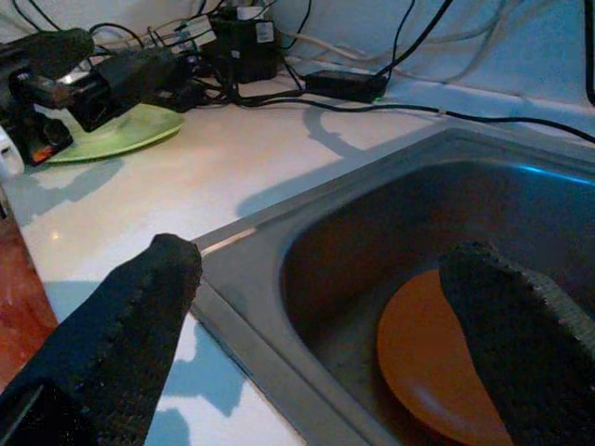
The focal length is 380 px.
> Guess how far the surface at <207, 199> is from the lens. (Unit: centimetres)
Approximately 34.6 centimetres.
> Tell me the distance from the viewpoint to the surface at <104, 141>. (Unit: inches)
Close to 18.5 inches.
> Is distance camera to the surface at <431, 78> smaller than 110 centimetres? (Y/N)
Y.
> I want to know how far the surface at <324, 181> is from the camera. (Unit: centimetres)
The surface at <324, 181> sits about 37.1 centimetres away.
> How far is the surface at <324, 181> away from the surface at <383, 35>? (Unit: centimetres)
Around 32.7 centimetres, point to point.
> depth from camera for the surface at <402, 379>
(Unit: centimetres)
Somewhere near 35.3 centimetres.
